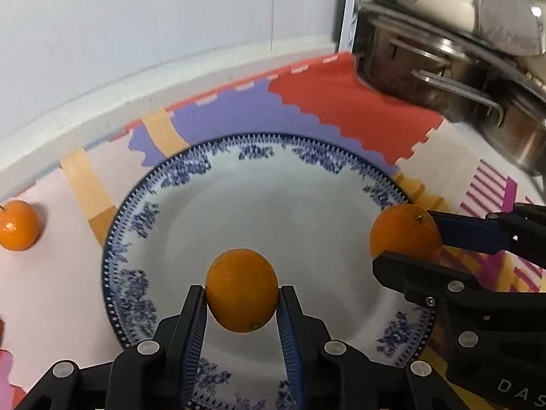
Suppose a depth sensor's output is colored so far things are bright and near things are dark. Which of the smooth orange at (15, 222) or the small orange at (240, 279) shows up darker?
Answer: The small orange.
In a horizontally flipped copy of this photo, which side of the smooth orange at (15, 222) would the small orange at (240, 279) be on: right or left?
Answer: Left.
